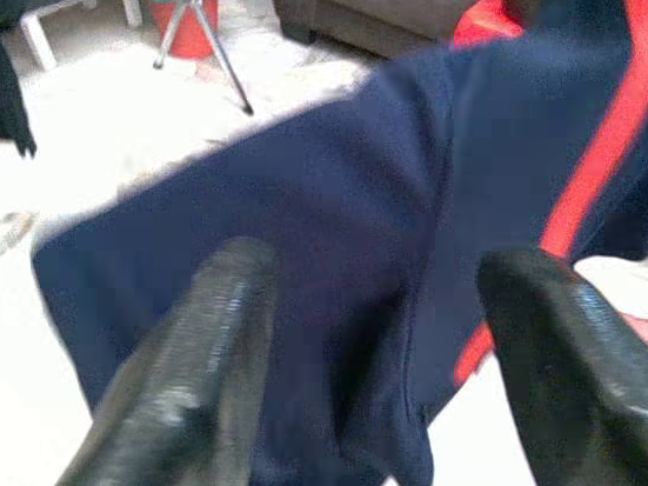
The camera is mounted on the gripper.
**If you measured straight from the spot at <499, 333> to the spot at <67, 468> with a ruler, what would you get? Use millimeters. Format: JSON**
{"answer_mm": 74}

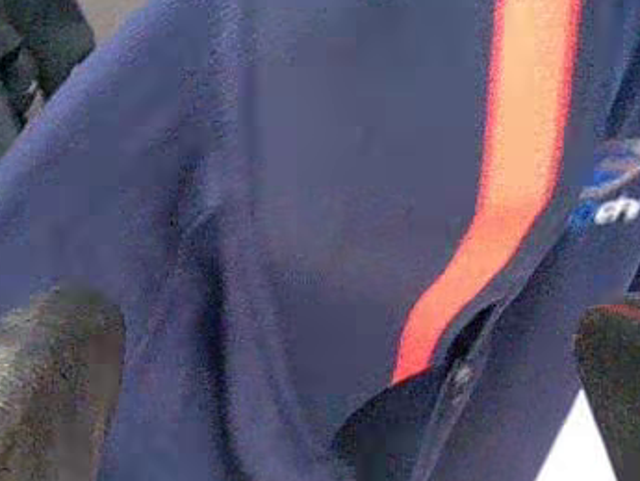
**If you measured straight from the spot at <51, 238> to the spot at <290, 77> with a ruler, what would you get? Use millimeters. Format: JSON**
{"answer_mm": 48}

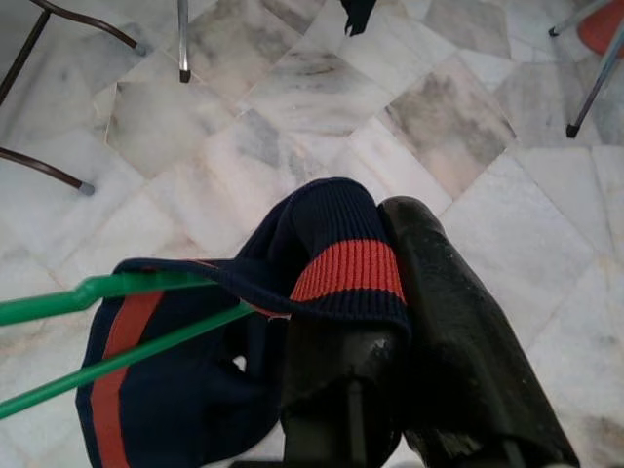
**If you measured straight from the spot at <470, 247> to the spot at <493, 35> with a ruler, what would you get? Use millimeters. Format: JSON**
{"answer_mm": 712}

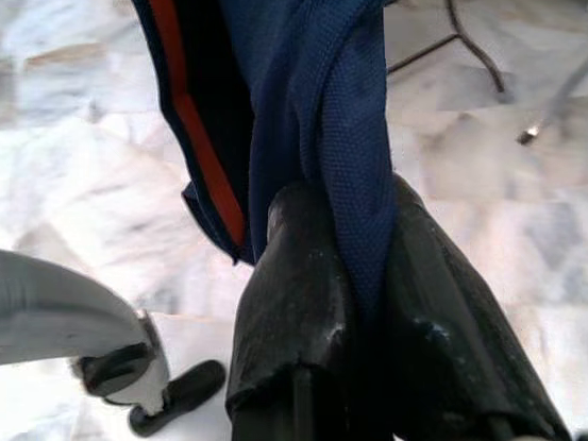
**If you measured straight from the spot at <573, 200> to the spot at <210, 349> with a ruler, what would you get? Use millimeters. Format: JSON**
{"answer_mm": 844}

